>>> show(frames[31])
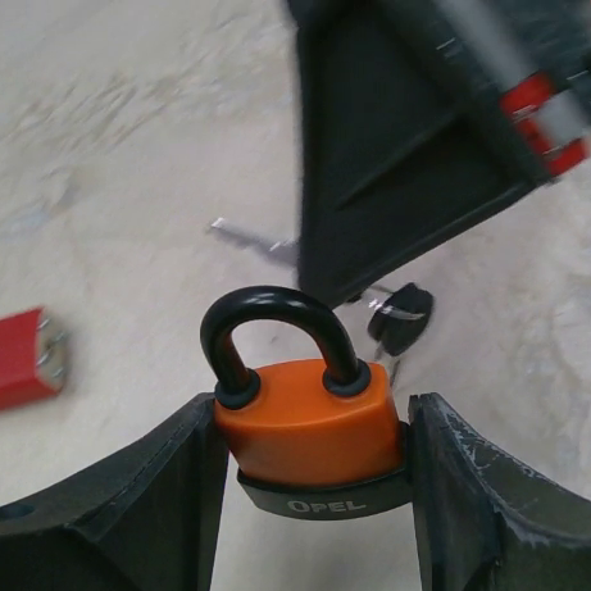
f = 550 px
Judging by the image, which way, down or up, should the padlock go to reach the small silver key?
up
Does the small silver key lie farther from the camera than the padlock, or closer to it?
farther
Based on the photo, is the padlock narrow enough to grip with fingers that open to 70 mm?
yep
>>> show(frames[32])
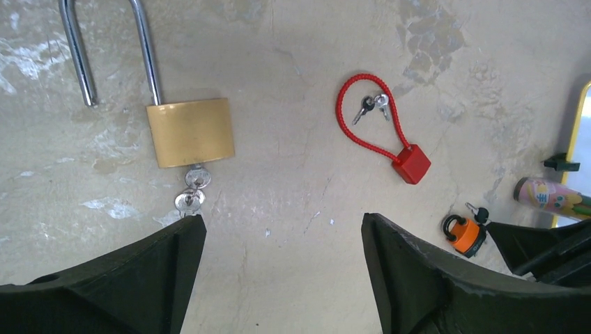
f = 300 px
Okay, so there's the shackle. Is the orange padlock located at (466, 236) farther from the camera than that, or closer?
farther
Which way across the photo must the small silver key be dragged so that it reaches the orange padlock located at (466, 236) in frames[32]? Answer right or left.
right
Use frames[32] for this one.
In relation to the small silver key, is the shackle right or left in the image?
left
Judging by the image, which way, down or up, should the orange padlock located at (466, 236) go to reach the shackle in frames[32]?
up
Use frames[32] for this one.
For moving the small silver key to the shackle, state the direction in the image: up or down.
up
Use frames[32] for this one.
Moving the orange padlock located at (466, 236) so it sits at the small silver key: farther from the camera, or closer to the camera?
closer
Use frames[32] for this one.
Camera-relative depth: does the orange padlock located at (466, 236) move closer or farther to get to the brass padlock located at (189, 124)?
closer
